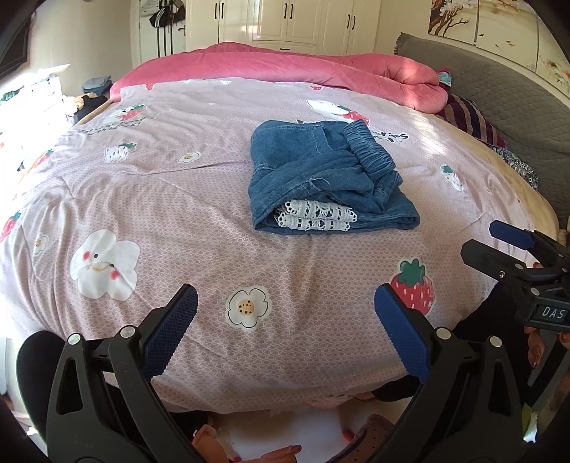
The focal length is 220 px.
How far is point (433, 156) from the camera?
369mm

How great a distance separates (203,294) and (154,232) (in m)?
0.085

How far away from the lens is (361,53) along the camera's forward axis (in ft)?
6.826

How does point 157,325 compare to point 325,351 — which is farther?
point 325,351

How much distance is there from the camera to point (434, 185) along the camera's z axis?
0.936 ft

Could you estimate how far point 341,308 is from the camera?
0.163 m

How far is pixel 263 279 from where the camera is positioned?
169 mm

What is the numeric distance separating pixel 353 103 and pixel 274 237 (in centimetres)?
53.2

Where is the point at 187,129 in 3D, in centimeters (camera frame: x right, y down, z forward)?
(-18.0, -18.0, 34.8)

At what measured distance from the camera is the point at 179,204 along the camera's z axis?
0.217 m

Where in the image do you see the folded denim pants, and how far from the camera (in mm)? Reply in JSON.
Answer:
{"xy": [327, 177], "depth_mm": 174}

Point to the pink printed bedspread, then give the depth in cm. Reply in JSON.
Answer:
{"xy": [142, 200], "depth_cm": 21.6}

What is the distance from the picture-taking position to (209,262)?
175 millimetres

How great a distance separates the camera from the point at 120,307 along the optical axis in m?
0.139

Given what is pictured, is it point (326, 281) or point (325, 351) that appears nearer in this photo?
point (325, 351)

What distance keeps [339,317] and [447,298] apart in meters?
0.128

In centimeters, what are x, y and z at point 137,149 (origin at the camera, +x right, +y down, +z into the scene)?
(-25.3, -13.4, 29.8)

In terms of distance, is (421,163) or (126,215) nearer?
(126,215)

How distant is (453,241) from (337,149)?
18.2 cm
